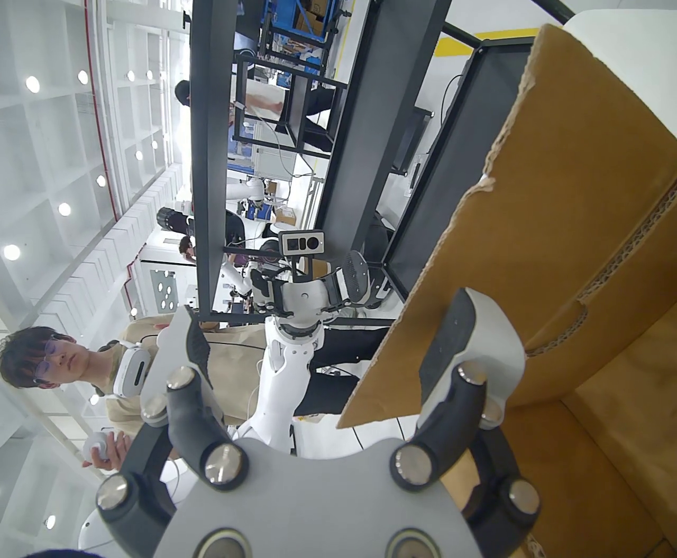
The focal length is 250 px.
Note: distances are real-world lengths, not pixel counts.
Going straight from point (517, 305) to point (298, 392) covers 412 mm.
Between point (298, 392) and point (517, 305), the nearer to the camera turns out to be point (517, 305).
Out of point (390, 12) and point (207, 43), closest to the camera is point (207, 43).
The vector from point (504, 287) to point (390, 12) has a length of 657 mm.
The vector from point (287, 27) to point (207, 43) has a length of 2477 mm.
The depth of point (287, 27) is 2001 mm.
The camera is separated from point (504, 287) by 119 mm.
